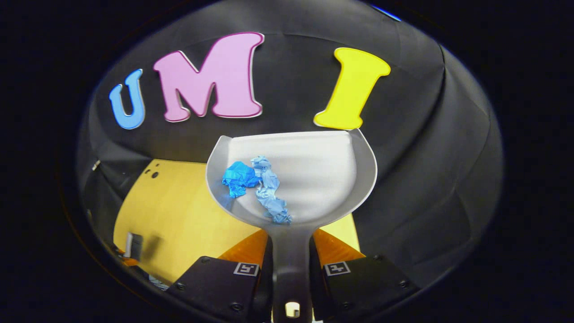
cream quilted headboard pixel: not in the image
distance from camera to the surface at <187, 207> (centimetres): 38.3
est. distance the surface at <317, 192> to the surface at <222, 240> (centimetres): 34.6
